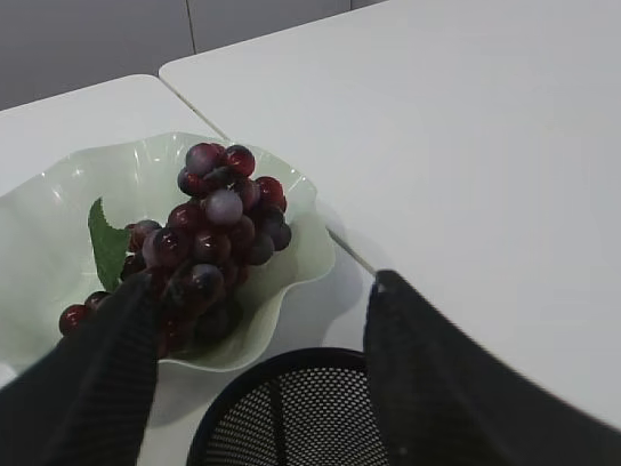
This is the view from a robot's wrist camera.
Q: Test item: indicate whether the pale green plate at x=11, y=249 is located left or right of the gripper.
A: left
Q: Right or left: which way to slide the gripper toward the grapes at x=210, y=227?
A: left
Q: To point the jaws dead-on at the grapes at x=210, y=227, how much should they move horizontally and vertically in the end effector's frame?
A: left 2.1cm; down 6.5cm
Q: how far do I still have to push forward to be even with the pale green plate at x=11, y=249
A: approximately 21.0cm
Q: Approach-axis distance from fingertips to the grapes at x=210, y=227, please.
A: approximately 13.8cm
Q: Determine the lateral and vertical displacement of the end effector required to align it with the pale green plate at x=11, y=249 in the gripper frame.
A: left 15.3cm; down 12.1cm
